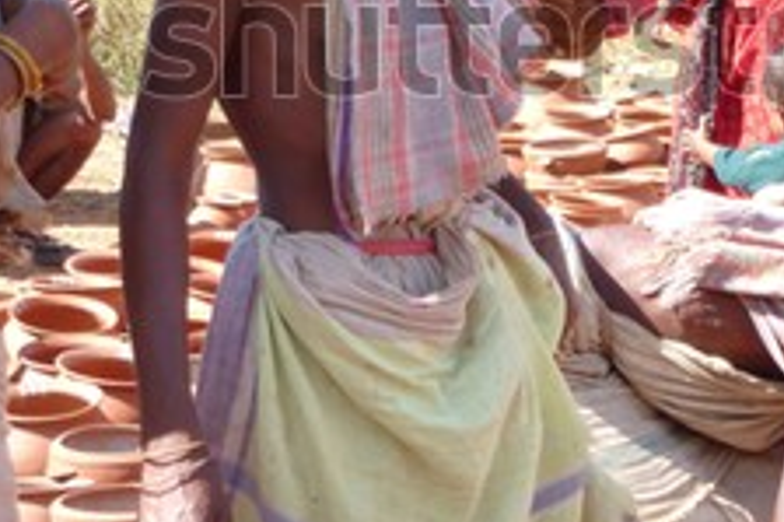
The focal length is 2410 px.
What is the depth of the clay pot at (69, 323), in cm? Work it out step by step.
Opposite edges: (5, 331), (118, 314)
True size ≈ 27.8 cm
Apparent size = √((118 − 5)² + (331 − 314)²) = 114 px
Depth = focal length × true size / apparent size = 2410 × 27.8 / 114 = 587.7 cm
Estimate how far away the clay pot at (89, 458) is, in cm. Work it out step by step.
Opposite edges: (50, 455), (141, 455)
True size ≈ 17.9 cm
Apparent size = 141 − 50 = 91 px
Depth = focal length × true size / apparent size = 2410 × 17.9 / 91 = 474.1 cm
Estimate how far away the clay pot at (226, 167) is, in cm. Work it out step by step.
Opposite edges: (233, 140), (233, 202)
True size ≈ 19.4 cm
Apparent size = 202 − 140 = 62 px
Depth = focal length × true size / apparent size = 2410 × 19.4 / 62 = 754.1 cm
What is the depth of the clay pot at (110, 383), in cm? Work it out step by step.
Opposite edges: (113, 340), (113, 422)
True size ≈ 18.0 cm
Apparent size = 422 − 340 = 82 px
Depth = focal length × true size / apparent size = 2410 × 18.0 / 82 = 529.0 cm
